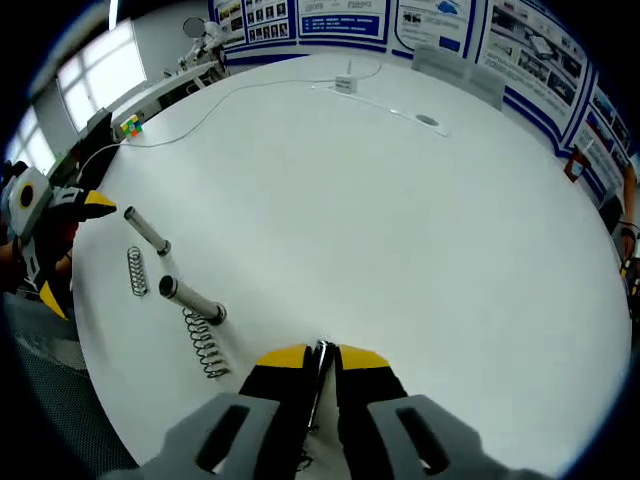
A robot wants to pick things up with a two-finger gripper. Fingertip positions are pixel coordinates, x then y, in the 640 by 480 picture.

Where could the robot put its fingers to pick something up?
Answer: [[193, 329], [204, 281]]

